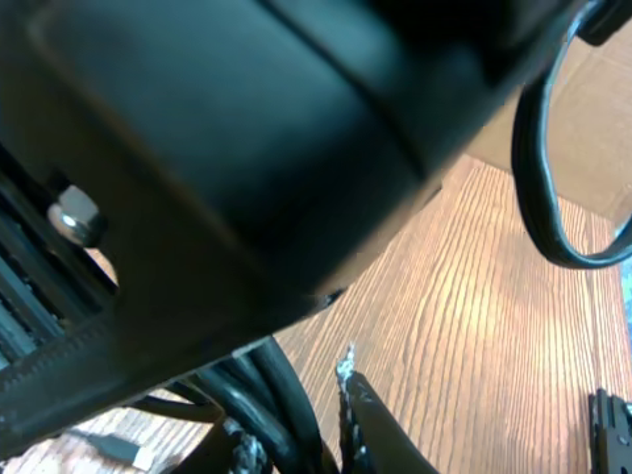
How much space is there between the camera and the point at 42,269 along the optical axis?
2.09 inches

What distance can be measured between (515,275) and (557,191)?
0.27 metres

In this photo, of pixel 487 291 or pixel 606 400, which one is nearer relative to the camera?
pixel 606 400

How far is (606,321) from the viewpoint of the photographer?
0.56m

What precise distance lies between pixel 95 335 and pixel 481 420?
17.42 inches

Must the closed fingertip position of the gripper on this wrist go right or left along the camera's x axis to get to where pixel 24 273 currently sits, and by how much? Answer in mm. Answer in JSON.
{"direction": "left", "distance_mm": 38}

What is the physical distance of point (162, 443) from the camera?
1.088 ft

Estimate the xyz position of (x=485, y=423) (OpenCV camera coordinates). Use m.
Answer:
(0.163, 0.180, 0.411)

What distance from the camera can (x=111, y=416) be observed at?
337 mm

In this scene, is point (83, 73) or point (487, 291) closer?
point (83, 73)

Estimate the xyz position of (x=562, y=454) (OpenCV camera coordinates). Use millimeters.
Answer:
(238, 210, 407)

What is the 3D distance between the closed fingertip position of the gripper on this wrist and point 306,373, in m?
0.32

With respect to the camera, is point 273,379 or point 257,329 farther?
point 273,379

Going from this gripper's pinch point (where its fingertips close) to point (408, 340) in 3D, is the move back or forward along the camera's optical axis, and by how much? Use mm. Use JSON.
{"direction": "forward", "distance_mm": 362}

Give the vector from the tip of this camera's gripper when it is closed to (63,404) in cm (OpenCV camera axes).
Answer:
(-2.9, -1.4, -4.5)

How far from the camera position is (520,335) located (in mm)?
501

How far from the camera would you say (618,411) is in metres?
0.43

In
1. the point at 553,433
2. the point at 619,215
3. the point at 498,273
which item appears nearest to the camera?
the point at 553,433

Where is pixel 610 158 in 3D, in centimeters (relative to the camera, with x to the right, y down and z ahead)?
(47.4, -12.6, 68.3)

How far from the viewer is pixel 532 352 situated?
0.49m

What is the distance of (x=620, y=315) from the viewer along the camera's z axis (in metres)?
0.57

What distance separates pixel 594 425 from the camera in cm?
42.6

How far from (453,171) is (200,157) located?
739 mm

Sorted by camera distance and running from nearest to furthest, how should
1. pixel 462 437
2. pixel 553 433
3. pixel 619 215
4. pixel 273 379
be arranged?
pixel 273 379, pixel 462 437, pixel 553 433, pixel 619 215

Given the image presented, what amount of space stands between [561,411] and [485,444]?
10.9cm

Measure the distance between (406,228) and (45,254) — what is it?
0.56 metres

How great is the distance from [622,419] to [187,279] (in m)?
0.53
